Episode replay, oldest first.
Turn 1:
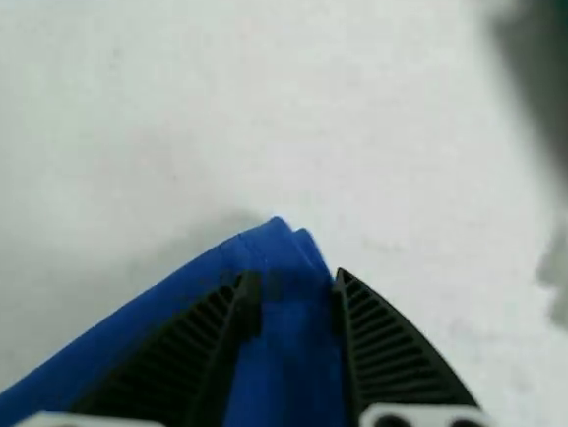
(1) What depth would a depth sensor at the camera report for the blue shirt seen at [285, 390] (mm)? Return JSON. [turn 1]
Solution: {"answer_mm": 141}
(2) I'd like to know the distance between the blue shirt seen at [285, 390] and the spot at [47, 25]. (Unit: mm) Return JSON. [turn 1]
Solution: {"answer_mm": 150}
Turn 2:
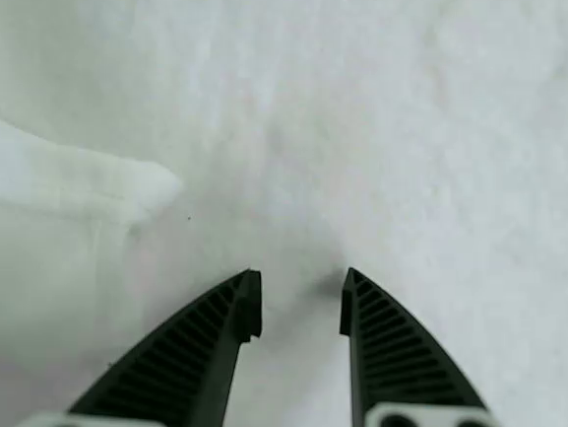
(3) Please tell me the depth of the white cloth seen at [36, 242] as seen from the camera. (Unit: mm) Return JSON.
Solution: {"answer_mm": 139}
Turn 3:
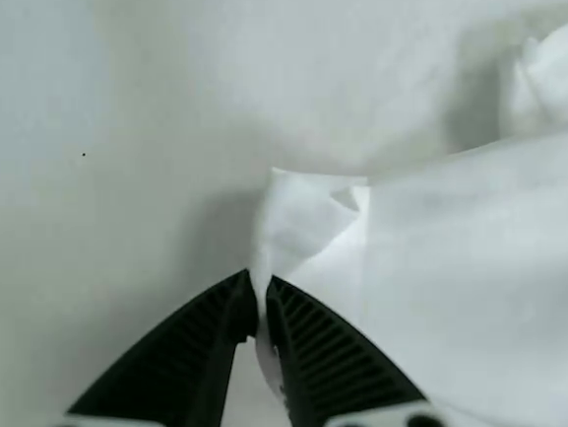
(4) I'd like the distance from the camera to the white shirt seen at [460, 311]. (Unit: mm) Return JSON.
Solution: {"answer_mm": 137}
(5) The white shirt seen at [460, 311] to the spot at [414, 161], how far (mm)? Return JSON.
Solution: {"answer_mm": 50}
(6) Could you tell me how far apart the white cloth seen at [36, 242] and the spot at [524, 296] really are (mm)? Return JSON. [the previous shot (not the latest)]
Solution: {"answer_mm": 146}
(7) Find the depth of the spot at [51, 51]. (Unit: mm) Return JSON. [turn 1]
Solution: {"answer_mm": 159}
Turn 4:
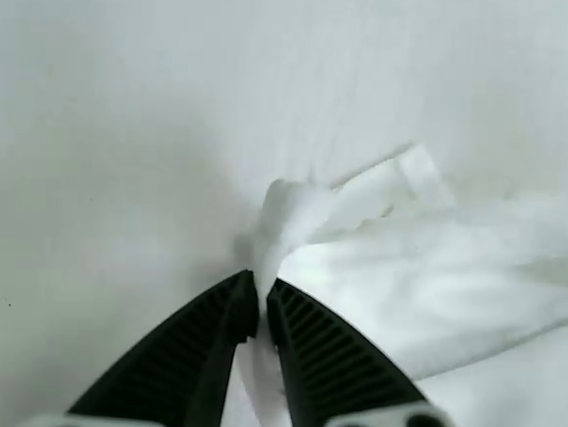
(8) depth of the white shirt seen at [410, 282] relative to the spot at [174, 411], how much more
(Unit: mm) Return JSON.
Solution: {"answer_mm": 146}
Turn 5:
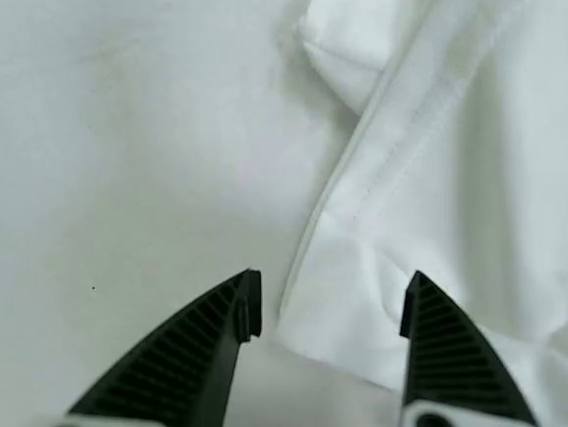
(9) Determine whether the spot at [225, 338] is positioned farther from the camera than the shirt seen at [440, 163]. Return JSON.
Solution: {"answer": false}
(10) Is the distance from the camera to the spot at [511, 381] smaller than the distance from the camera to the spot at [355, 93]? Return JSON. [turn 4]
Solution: {"answer": true}
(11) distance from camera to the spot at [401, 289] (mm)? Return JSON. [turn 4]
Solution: {"answer_mm": 226}
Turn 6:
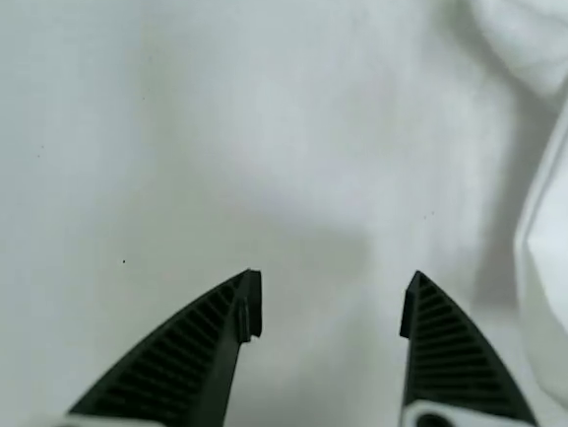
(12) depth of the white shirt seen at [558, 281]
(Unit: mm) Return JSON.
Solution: {"answer_mm": 130}
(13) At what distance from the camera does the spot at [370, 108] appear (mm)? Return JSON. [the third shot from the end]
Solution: {"answer_mm": 258}
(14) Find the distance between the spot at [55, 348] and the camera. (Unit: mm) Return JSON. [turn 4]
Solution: {"answer_mm": 240}
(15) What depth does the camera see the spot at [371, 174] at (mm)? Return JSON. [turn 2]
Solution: {"answer_mm": 127}
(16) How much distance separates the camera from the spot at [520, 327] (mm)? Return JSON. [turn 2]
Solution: {"answer_mm": 127}
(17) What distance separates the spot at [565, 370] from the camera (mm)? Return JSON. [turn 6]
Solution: {"answer_mm": 130}
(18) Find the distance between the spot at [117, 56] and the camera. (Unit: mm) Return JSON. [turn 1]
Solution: {"answer_mm": 160}
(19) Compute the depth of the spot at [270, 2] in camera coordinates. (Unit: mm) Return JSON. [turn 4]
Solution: {"answer_mm": 271}
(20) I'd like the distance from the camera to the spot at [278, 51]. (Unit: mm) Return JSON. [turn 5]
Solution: {"answer_mm": 163}
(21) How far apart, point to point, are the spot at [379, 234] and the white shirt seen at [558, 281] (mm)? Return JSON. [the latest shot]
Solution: {"answer_mm": 53}
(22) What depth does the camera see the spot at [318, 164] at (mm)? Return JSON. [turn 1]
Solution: {"answer_mm": 161}
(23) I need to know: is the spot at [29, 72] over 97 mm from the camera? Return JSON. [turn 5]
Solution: {"answer": true}
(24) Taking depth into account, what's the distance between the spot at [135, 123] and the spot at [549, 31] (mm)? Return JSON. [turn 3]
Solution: {"answer_mm": 143}
